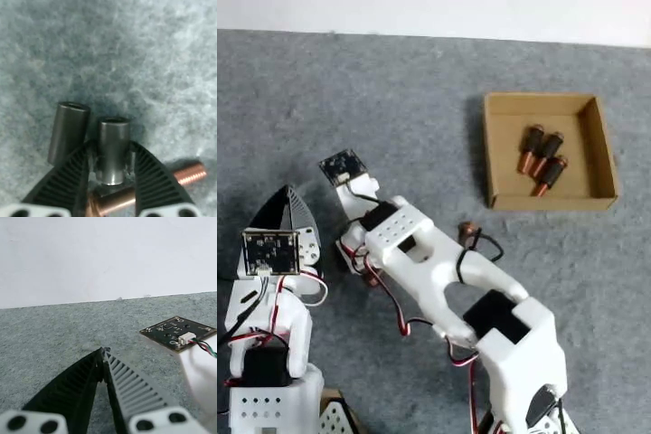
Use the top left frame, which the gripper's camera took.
The camera is separated from the spot at (58, 50) by 11.6 centimeters.
The distance between the lens and the dark upright sleeve at pixel (113, 149) is 10.7 centimeters.
From the viewpoint of this photo, the copper bolt at pixel (190, 173) is 11.5 centimeters away.
Measured from the camera, the spot at (37, 96) is 12.3 centimeters away.
The range from the camera to the spot at (72, 87) is 11.9 centimeters.
The distance from the camera to the spot at (33, 105) is 12.4 centimeters.
Going straight from the dark upright sleeve at pixel (113, 149) to the copper bolt at pixel (190, 173) covers 4.8 centimeters.
